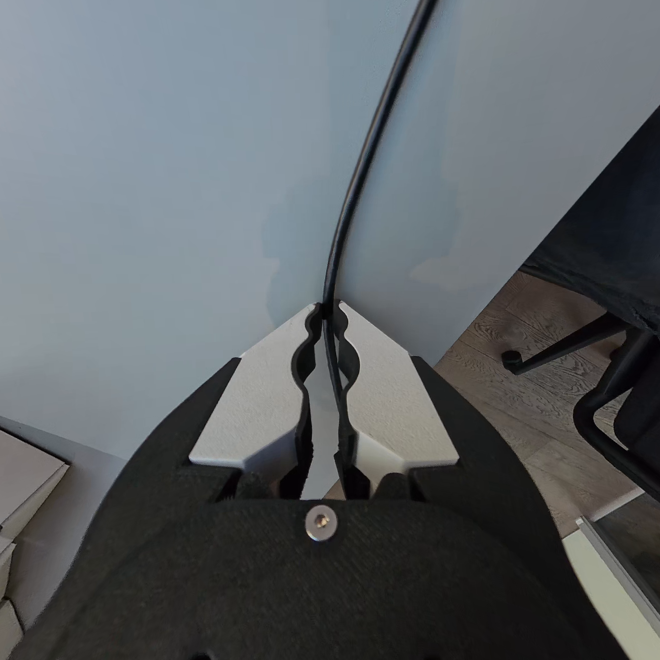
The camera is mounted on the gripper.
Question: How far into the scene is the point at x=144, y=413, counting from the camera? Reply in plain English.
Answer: As far as I can tell, the point at x=144, y=413 is 19.6 cm from the camera.

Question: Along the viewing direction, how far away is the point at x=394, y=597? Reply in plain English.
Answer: The range from the camera to the point at x=394, y=597 is 4.2 cm.

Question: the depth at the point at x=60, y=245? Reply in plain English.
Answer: From where the picture was taken, the point at x=60, y=245 is about 14.6 cm away.

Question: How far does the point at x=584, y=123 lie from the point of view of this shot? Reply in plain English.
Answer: Seen from the camera, the point at x=584, y=123 lies at a depth of 11.6 cm.

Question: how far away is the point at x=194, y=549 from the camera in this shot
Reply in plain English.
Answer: The distance from the camera to the point at x=194, y=549 is 4.7 cm.

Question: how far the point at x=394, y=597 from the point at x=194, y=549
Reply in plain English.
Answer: The distance of the point at x=394, y=597 from the point at x=194, y=549 is about 3.3 cm.

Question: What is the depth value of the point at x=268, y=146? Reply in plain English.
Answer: The depth at the point at x=268, y=146 is 12.3 cm.

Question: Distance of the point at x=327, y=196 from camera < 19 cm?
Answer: yes

